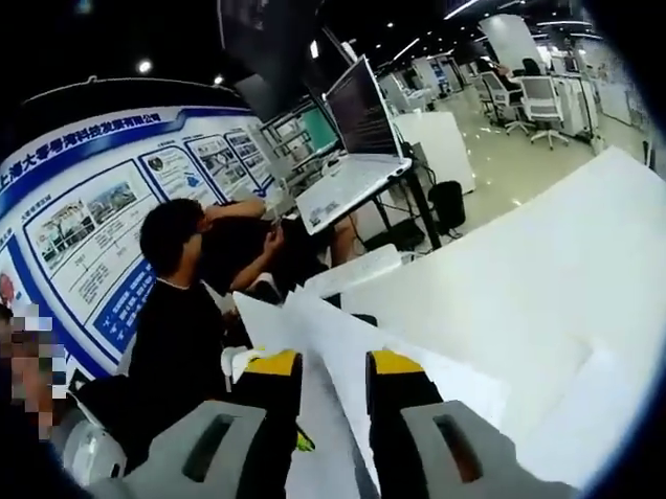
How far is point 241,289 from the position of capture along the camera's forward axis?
1.06 m

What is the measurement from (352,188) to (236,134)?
144.15 inches

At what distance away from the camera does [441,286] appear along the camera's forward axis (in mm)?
328

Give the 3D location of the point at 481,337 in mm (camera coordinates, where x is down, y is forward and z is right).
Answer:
(115, 225, 195)

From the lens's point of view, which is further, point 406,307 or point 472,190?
point 472,190

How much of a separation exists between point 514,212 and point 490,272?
0.17m

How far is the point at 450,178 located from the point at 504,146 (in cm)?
147.8

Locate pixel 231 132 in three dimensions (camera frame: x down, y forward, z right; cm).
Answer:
(-196.8, 303.3, -168.3)

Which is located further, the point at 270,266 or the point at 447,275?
the point at 270,266

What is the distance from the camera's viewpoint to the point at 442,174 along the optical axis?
63.18 inches

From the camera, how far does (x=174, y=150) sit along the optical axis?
169.2 cm

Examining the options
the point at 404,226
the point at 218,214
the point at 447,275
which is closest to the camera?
the point at 447,275

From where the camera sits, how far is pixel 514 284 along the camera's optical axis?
0.24m

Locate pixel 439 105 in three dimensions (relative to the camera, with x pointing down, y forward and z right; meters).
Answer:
(-3.273, 3.768, 2.394)

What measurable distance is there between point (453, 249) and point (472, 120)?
4.66 meters

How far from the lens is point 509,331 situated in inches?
8.01

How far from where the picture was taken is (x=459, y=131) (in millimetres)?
1410

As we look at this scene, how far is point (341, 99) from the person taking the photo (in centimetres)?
50.1

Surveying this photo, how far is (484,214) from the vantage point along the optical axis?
1447mm

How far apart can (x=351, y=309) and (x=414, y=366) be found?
31.6cm

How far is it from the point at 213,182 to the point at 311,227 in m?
2.31

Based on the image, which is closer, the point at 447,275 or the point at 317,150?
the point at 447,275

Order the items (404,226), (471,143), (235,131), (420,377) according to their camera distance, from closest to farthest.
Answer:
(420,377), (404,226), (471,143), (235,131)
